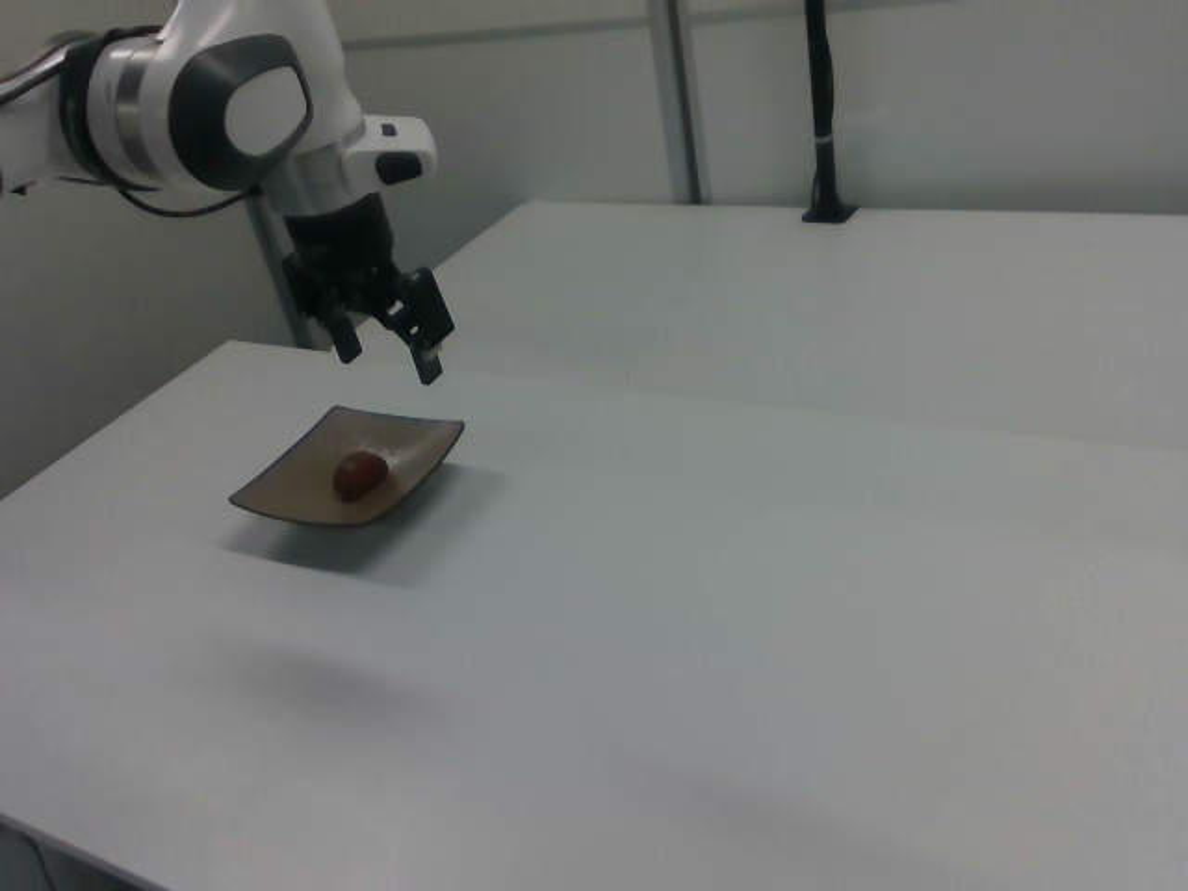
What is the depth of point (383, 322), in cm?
89.2
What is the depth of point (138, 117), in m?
0.69
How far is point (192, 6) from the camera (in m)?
0.71
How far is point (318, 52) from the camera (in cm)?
76.2
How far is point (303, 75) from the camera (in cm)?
74.9
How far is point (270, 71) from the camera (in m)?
0.71
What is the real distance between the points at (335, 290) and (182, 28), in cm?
24.3
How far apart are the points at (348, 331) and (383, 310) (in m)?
0.09
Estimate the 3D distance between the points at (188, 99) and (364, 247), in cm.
19.5
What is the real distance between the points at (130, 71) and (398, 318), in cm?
27.0
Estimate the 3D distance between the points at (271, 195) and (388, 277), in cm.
10.6
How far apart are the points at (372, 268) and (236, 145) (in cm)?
18.1
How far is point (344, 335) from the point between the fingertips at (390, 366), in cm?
4.9
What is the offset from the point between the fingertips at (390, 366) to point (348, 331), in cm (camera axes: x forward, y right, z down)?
0.9, -3.8, -3.1
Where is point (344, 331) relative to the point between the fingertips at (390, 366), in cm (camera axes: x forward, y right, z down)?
0.5, -4.1, -3.1
